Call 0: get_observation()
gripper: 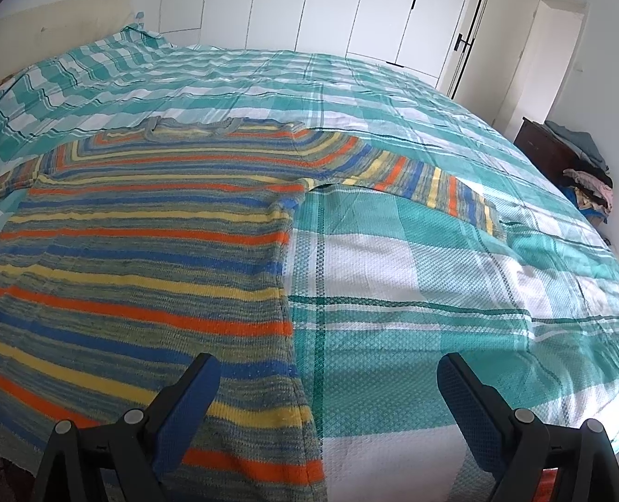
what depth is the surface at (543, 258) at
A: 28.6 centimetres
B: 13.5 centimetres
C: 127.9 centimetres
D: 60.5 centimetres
A
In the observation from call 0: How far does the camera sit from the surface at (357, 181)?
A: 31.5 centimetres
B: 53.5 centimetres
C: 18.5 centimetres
A
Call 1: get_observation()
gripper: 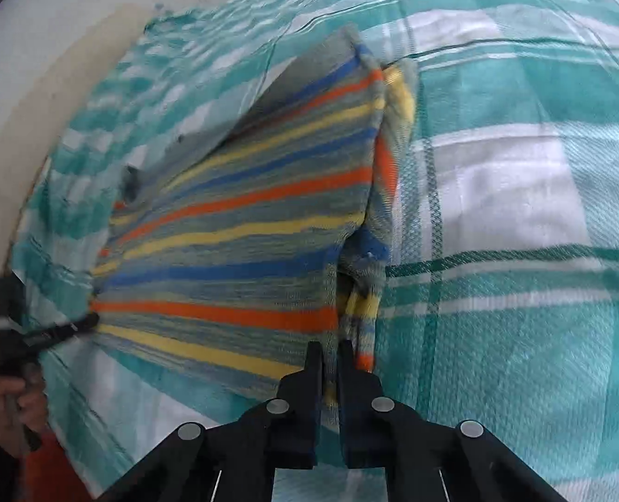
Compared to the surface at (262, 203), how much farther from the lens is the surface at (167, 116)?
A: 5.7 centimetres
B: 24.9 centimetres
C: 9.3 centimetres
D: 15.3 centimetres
B
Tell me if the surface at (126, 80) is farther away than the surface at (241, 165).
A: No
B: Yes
B
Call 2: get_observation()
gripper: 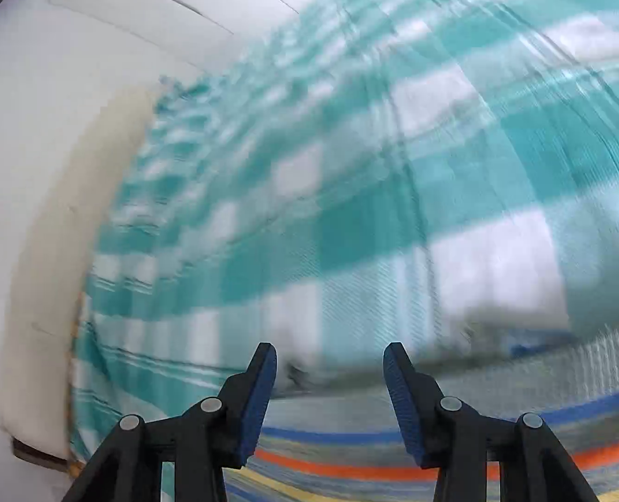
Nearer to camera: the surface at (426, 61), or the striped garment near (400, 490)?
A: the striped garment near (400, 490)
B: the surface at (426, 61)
A
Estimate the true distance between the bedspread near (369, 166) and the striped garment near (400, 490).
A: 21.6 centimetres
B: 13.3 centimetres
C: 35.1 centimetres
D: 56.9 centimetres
A
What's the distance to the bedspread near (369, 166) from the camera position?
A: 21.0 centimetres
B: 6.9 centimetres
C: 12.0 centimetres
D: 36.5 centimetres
A
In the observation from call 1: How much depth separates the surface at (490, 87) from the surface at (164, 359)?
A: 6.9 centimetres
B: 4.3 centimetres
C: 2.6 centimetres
B
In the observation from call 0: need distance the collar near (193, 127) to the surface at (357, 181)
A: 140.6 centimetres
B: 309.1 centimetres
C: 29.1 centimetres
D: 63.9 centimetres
C
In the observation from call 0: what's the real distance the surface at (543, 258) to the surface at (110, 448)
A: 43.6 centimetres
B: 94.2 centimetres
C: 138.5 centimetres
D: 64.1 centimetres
A
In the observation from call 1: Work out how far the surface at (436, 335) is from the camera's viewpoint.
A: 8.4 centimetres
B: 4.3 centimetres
A
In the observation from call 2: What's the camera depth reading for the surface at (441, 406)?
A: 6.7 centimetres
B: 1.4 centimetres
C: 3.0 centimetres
A
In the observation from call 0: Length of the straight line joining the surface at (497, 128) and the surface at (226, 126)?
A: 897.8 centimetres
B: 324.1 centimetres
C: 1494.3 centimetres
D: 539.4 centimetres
B
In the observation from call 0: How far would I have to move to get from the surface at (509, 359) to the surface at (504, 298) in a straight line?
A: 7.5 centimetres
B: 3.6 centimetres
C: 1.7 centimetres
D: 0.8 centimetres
A
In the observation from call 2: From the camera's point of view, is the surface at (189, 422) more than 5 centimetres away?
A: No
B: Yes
B
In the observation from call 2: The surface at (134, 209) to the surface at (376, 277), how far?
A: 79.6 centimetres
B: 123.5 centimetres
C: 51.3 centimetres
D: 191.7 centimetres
A
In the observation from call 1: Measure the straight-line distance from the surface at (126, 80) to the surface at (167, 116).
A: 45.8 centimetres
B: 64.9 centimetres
B
